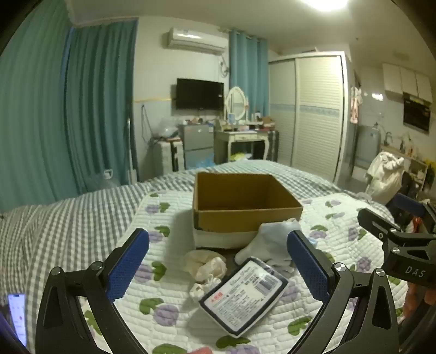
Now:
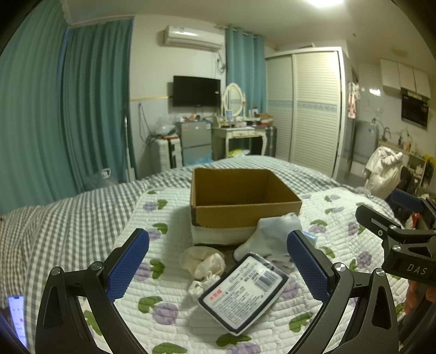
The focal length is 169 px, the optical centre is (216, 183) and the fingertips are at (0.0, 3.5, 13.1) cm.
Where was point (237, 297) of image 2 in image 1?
[237, 300]
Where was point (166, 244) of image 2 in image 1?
[168, 247]
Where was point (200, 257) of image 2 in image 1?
[201, 260]
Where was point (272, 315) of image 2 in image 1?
[271, 318]
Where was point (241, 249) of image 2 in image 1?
[242, 253]
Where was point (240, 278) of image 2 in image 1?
[241, 282]
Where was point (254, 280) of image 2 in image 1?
[255, 283]
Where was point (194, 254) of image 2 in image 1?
[196, 257]
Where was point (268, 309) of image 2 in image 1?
[268, 313]
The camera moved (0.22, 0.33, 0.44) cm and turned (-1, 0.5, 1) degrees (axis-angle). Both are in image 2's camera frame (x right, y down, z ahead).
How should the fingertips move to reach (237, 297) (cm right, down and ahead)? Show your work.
In image 1: (237, 300)
Lens distortion: too large to triangulate
Depth ≈ 18.7 cm
Right of the camera ≈ 2.9 cm
Down from the camera ≈ 15.4 cm
Offset = (right, down, depth) − fingertips = (2.9, 15.4, 18.7) − (0.0, 3.5, 13.1) = (2.9, 11.9, 5.6) cm
Between the fingers? no
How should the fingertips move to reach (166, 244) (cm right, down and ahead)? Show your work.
In image 1: (168, 247)
Lens distortion: small
Corrected for the turn = (168, 247) rotated by (1, -0.5, -1) degrees = (168, 245)
Parallax in x = 168 − 166 = 2 px, too small to triangulate
Depth ≈ 33.0 cm
Right of the camera ≈ -10.5 cm
Down from the camera ≈ 13.1 cm
Offset = (right, down, depth) − fingertips = (-10.5, 13.1, 33.0) − (0.0, 3.5, 13.1) = (-10.5, 9.6, 19.9) cm
Between the fingers? no
